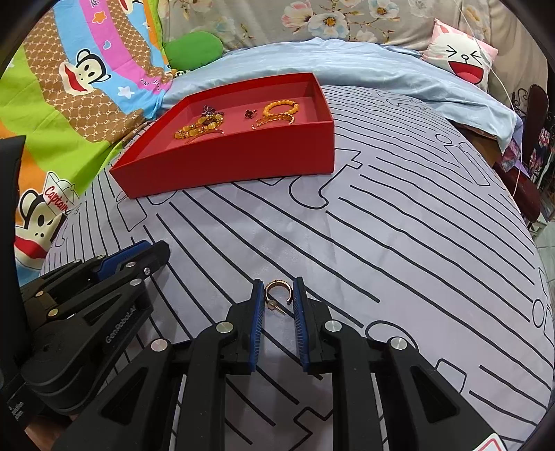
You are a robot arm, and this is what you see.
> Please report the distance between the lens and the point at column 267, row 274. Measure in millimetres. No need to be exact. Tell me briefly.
Somewhere near 136 millimeters.
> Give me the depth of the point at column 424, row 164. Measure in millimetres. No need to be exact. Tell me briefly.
Roughly 174 millimeters from the viewpoint.
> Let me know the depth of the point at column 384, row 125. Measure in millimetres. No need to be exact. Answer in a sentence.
The camera is 230 millimeters from the point at column 384, row 125.
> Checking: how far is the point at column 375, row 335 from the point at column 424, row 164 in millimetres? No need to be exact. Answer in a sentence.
My estimate is 174 millimeters.
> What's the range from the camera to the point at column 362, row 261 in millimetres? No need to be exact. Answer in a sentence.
It's roughly 130 millimeters from the lens.
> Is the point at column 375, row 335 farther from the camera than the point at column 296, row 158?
nope
